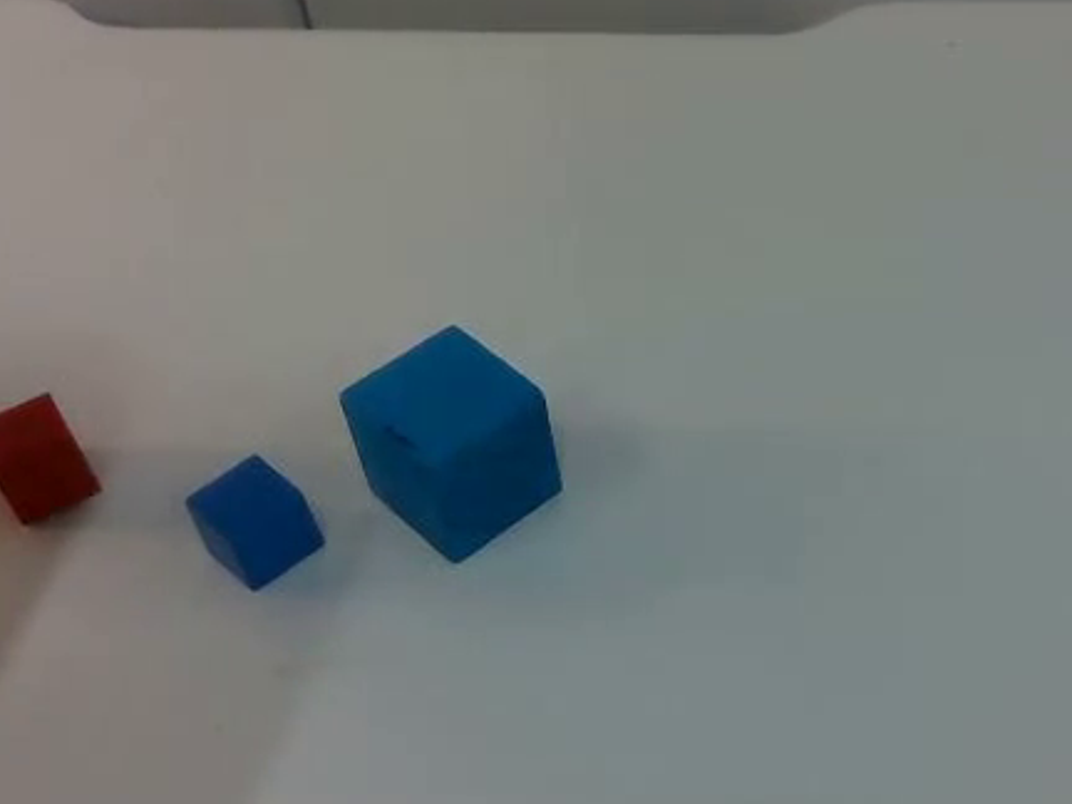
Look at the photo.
Input: Which way along the image's horizontal axis does the small blue block @ (254, 514) need to go to meet the red block @ (33, 455)? Reply with left or right.
Output: left
Input: Is the small blue block @ (254, 514) small enough across to fit between gripper fingers set to 0.07 meters? Reply YES or NO.
Output: YES
